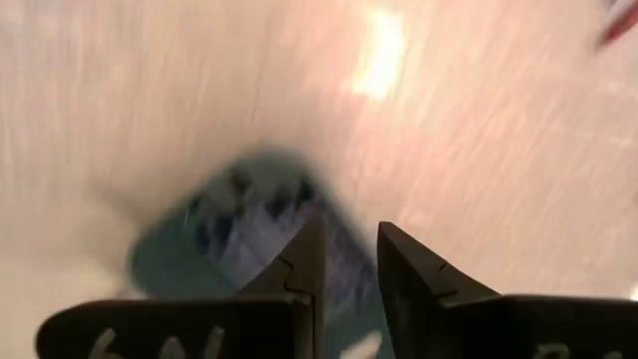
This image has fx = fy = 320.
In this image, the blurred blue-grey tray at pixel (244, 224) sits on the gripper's left.
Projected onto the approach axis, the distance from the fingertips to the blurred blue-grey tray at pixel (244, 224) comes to 3 inches.
